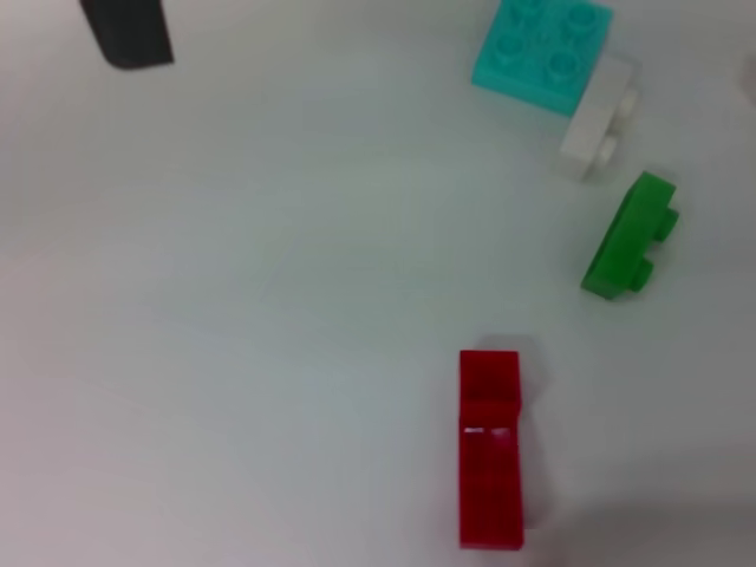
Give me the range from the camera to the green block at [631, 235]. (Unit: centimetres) 19.0 cm
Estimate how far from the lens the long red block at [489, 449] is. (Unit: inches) 7.2 in
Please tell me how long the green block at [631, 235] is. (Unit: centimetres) 3.4 cm
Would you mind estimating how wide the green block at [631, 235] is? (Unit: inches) 0.5 in
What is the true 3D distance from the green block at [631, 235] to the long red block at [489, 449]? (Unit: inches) 2.7 in
